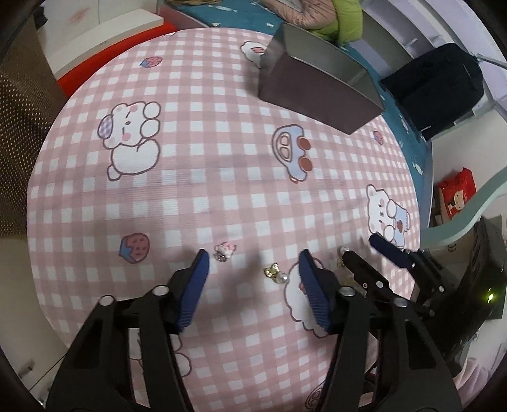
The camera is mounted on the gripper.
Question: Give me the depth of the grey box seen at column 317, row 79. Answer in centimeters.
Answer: 15.3 cm

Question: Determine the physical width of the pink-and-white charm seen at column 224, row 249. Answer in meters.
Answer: 0.015 m

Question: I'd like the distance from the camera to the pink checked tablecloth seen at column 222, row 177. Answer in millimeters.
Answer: 158 mm

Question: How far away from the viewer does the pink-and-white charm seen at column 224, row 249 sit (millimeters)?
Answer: 146 mm

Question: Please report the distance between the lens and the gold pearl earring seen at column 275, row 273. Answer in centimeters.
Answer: 15.5 cm

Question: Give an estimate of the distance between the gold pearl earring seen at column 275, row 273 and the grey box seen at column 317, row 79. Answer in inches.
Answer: 7.2 in

